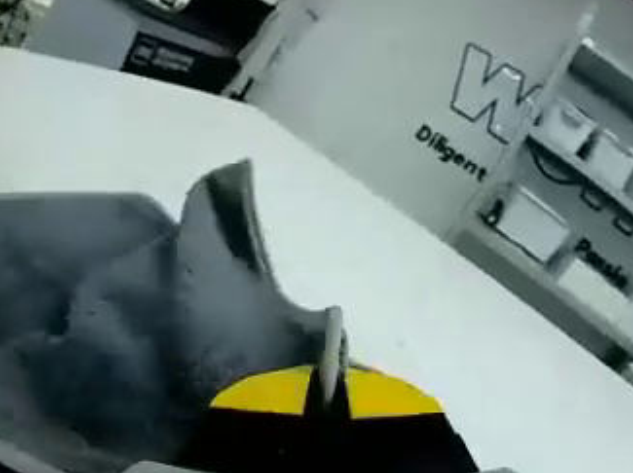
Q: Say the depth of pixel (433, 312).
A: 57.3 cm, roughly.
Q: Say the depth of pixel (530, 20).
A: 216.9 cm, roughly.
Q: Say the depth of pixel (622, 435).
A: 50.8 cm, roughly.
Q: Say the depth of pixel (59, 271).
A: 24.1 cm, roughly.
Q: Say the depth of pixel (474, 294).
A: 74.4 cm, roughly.
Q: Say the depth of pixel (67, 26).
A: 186.4 cm, roughly.
